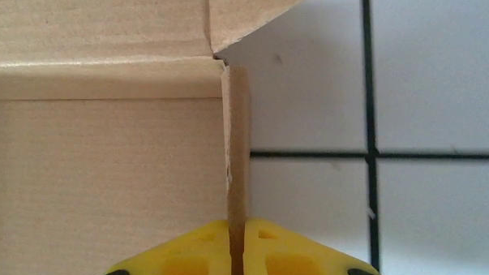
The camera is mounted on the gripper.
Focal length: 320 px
Q1. In image space from the wrist cam, does the gripper go up or down toward the box seen at [92, 2]? Reply in plain English.
A1. The answer is up.

Q2. In which direction and by how much should the end effector translate sideways to align with the box seen at [92, 2] (centimetres)? Reply in plain English.
A2. Something like 4.1 cm to the left.

Q3. How much reach is still needed along the approach axis to get level with the box seen at [92, 2] (centimetres)? Reply in plain English.
A3. It's 2.8 cm.

